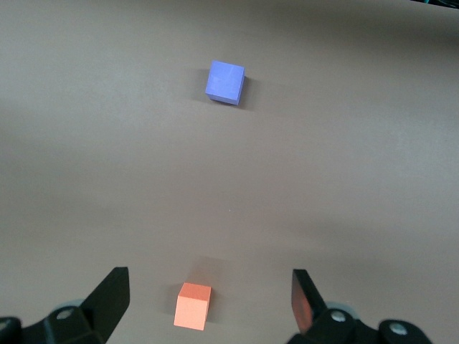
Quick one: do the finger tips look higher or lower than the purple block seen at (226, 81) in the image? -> lower
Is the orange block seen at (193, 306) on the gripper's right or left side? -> left
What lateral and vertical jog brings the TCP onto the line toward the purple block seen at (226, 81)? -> right 0.5 centimeters, up 18.4 centimeters
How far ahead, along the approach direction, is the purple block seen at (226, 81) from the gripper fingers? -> approx. 35.5 centimeters
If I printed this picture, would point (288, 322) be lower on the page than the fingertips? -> yes
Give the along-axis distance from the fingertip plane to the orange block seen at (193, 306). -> approx. 35.5 centimeters
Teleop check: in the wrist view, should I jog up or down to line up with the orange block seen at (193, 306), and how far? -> down 24.6 centimeters
